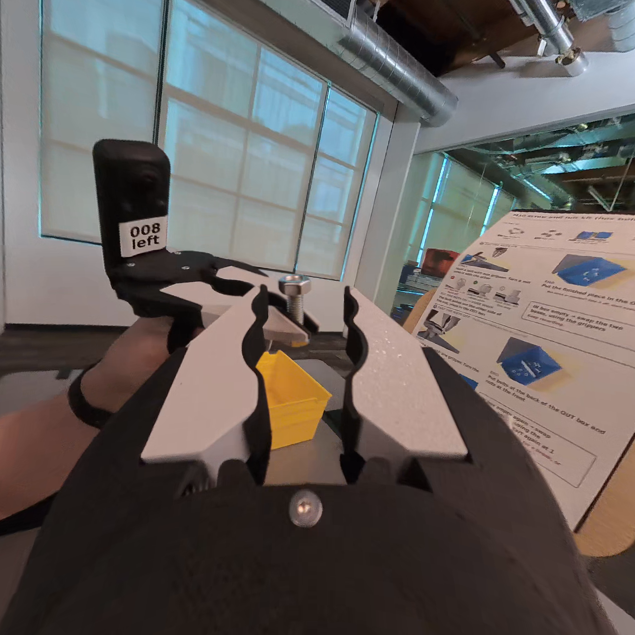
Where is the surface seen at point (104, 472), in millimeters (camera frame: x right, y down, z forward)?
(-45, 32, 59)

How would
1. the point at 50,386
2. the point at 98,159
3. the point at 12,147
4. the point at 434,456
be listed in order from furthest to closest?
the point at 12,147 > the point at 50,386 > the point at 98,159 > the point at 434,456

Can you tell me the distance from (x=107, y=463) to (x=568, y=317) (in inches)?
18.77

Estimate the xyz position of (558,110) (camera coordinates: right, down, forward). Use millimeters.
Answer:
(1865, -1619, 2218)

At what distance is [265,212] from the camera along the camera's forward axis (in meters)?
3.001

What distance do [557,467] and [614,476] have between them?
0.043m

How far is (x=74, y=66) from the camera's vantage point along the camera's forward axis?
195.2cm

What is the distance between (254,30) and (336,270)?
2.460 m

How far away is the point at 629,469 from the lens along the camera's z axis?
0.292 metres

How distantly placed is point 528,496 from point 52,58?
10.611ft

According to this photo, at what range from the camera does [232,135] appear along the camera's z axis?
2621mm

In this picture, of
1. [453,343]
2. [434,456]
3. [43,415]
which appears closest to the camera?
[434,456]

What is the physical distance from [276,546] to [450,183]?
5154 mm

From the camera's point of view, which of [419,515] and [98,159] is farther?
[98,159]

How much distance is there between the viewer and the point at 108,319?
8.021ft

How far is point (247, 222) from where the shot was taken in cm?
292.9

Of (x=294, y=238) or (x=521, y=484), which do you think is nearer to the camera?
(x=521, y=484)

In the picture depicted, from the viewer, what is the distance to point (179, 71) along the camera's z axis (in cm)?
227.2

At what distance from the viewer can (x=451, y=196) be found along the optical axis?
14.481 feet

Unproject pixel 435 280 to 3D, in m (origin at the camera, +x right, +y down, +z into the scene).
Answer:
(1.501, -0.493, 3.661)

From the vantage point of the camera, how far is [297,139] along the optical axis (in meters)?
2.956

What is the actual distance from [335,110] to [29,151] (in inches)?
108.45

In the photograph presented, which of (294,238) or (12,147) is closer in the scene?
(12,147)
